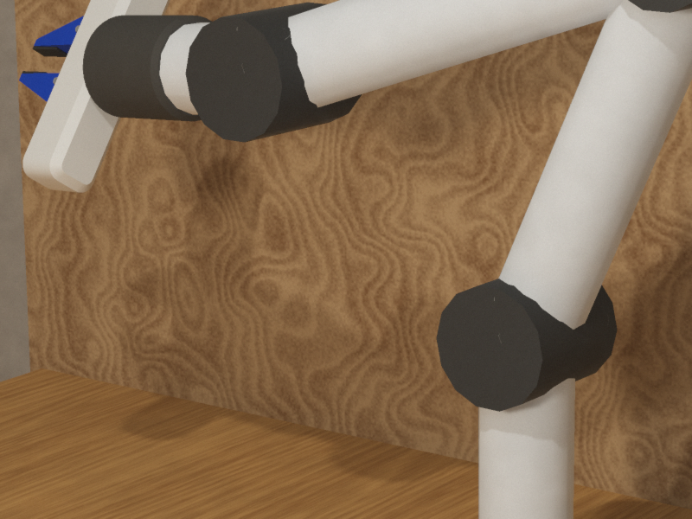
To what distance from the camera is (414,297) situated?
1.531 metres

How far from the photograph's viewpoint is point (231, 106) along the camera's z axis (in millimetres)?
1239

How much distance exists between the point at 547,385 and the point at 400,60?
18.3cm

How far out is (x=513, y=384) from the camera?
1.212 m

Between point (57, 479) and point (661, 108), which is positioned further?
point (57, 479)

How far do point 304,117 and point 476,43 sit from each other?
0.367 ft

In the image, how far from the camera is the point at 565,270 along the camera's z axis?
1.198m

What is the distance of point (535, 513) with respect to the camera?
48.90 inches

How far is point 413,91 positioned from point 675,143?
0.189 meters

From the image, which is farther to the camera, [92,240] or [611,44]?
[92,240]

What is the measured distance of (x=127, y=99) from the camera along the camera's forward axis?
132.4cm

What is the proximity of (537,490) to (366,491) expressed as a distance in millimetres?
252

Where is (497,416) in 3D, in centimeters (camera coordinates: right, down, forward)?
(7.9, 8.2, 123.6)

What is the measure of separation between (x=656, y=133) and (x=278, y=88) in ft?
0.640

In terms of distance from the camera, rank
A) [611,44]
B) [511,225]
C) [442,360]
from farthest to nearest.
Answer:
1. [511,225]
2. [442,360]
3. [611,44]

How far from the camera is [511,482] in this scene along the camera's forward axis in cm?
123.9

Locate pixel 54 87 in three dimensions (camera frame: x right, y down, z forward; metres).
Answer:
(-0.169, -0.099, 1.375)

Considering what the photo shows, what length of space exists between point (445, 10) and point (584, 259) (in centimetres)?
14.3

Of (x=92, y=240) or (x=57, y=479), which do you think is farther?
(x=92, y=240)

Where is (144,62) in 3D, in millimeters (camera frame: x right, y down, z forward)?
(-111, -108, 1301)

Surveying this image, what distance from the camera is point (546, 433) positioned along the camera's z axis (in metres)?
1.233

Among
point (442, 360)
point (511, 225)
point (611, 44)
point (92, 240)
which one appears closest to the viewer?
point (611, 44)

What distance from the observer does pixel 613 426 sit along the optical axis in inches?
57.44
